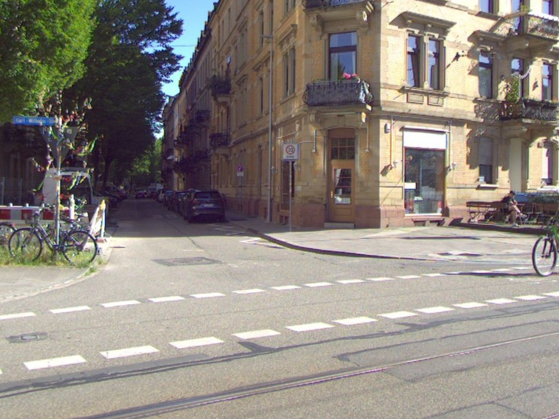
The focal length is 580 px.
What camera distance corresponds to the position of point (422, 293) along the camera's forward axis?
8.19 meters

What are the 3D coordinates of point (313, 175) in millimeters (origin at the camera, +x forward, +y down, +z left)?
(23433, -1312, -1336)

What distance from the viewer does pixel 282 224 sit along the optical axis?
21134 millimetres

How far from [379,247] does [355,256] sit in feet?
10.4

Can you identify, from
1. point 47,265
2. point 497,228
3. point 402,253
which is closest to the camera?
point 47,265

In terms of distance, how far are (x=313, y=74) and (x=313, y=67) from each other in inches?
41.8

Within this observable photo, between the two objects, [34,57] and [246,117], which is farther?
[246,117]

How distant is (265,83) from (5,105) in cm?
1912

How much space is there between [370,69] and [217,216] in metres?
9.72

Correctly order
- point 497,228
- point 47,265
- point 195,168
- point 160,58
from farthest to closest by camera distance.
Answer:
point 195,168
point 160,58
point 497,228
point 47,265

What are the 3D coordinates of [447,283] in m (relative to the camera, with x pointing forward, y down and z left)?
(9.11, 1.06, -2.49)

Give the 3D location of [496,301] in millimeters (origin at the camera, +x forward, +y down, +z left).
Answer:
(8184, 1172, -2874)

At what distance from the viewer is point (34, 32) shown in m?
11.5

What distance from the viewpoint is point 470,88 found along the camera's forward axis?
2593cm

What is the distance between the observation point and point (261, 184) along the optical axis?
1218 inches

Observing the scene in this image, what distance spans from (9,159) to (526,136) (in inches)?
1213

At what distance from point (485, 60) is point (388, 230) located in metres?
12.7

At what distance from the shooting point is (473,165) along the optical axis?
26268mm

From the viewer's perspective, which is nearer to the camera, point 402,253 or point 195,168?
point 402,253

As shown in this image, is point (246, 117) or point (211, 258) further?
point (246, 117)

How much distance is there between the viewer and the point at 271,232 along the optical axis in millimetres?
19464

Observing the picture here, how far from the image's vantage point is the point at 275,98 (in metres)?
27.4

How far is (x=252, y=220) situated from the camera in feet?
77.4
